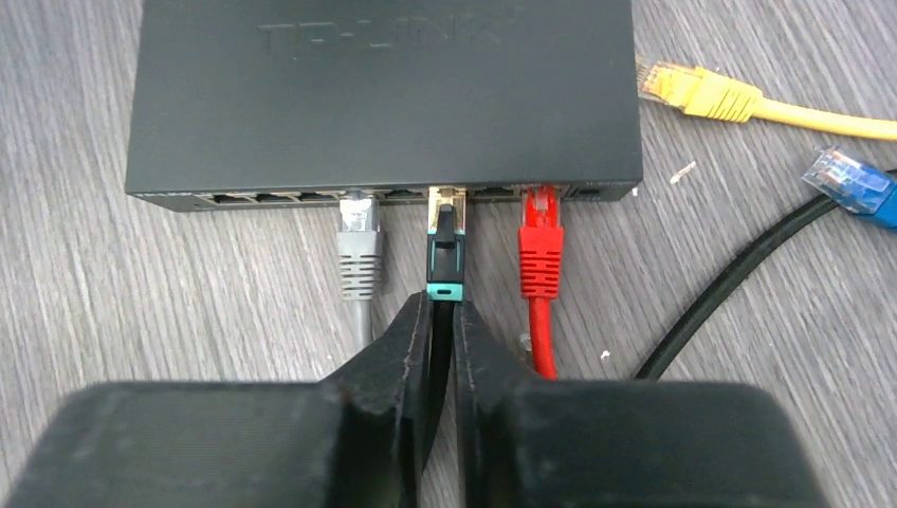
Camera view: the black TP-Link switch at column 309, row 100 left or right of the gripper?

I'd say left.

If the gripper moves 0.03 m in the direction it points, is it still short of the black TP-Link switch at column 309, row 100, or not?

Yes.

